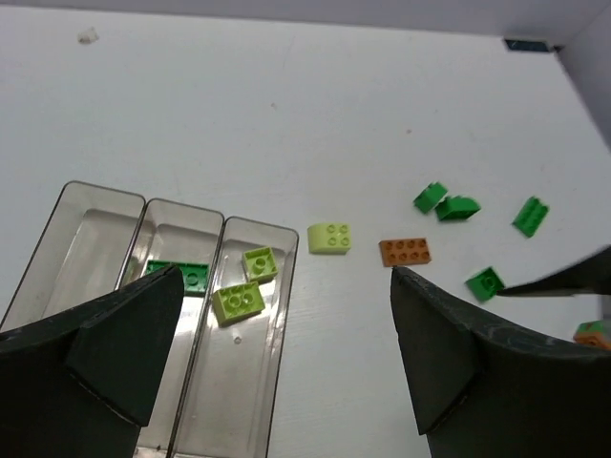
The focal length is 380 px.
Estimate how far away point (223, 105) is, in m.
0.508
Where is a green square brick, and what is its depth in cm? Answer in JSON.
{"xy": [258, 261], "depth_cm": 41.9}
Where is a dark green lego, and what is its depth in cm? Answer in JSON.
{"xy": [484, 285], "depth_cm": 46.7}
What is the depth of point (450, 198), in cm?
49.3
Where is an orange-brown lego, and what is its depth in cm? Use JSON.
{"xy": [404, 252], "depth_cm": 47.1}
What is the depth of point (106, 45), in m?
0.504
